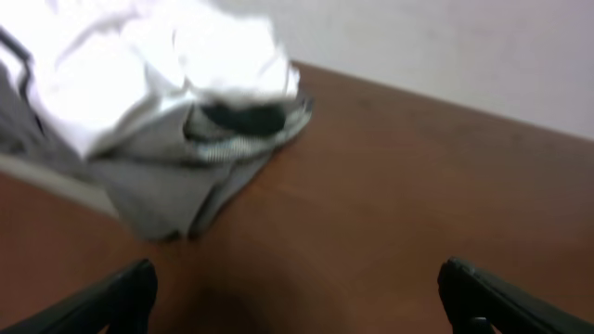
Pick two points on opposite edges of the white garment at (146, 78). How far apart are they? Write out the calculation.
Real size ≈ 17.5 cm
Opposite edges: (32, 78), (298, 78)
Apparent size = 298 - 32 = 266 px
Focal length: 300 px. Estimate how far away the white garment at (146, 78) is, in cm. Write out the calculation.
Distance from the camera = focal length · real size / apparent size = 300 · 17.5 / 266 = 19.7 cm
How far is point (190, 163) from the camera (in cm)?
20.5
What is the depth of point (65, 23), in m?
0.171
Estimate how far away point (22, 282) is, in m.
0.196
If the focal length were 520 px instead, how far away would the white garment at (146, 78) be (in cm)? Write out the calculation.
Distance from the camera = focal length · real size / apparent size = 520 · 17.5 / 266 = 34.2 cm
